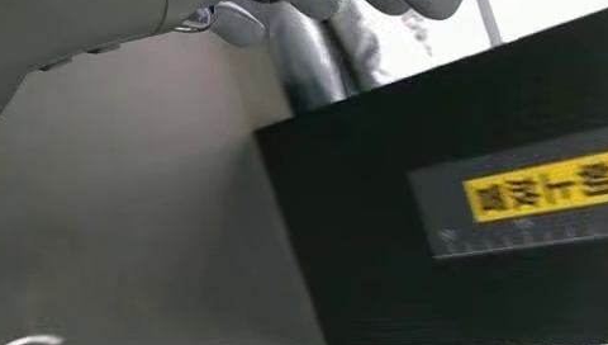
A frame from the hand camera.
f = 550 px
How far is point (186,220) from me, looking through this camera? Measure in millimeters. 277 millimeters
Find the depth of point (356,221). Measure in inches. 12.2 inches
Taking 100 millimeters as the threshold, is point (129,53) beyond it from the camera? yes
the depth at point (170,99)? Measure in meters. 0.284 meters
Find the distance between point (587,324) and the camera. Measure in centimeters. 25.3 centimeters
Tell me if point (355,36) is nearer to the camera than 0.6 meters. yes
